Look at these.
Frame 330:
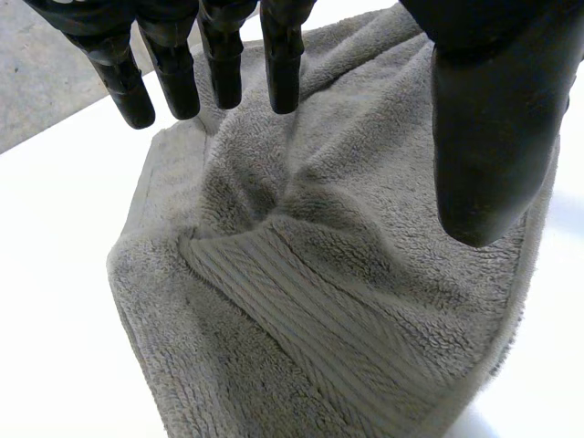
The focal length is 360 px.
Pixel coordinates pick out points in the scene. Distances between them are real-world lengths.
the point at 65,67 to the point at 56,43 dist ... 4.0 centimetres.
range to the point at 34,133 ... 65.4 centimetres.
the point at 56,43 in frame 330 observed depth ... 61.7 centimetres.
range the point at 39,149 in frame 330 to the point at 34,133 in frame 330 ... 11.6 centimetres.
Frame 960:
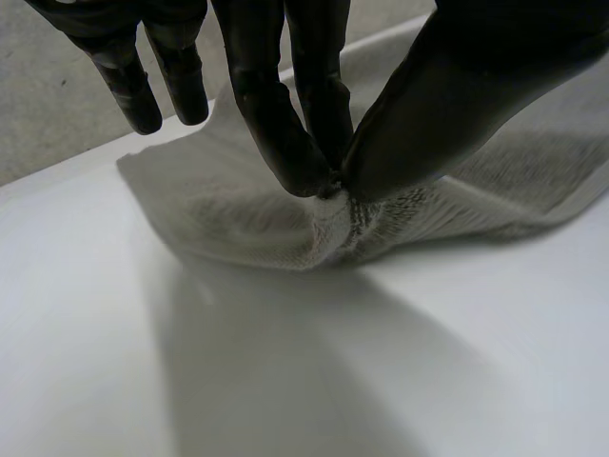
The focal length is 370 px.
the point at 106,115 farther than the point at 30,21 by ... 8.4 centimetres.
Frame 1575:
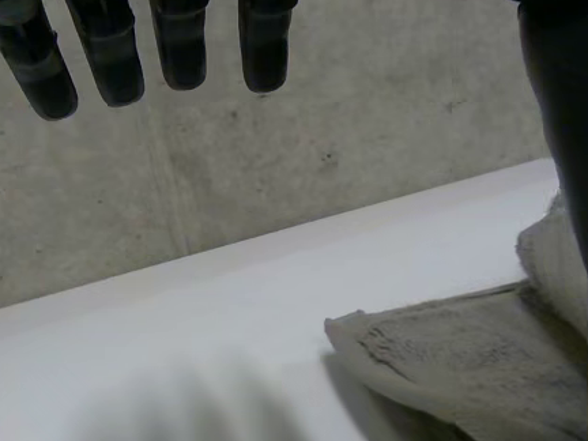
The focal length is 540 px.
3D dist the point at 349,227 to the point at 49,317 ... 33.4 centimetres.
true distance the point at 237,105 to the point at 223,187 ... 10.0 centimetres.
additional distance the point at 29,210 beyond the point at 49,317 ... 8.2 centimetres.
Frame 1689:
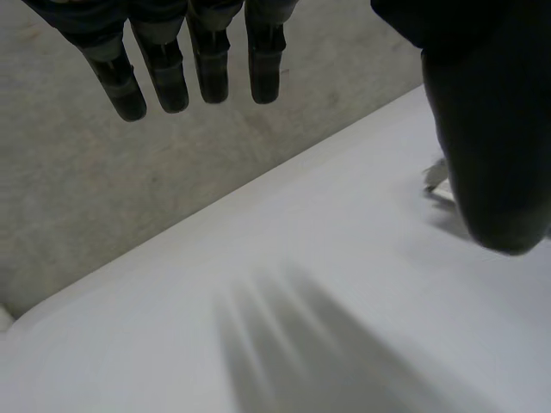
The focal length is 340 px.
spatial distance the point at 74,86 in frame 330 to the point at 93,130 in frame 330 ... 16.8 centimetres.
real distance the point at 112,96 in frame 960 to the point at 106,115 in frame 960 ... 3.1 centimetres.
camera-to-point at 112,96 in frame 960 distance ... 58.3 centimetres.
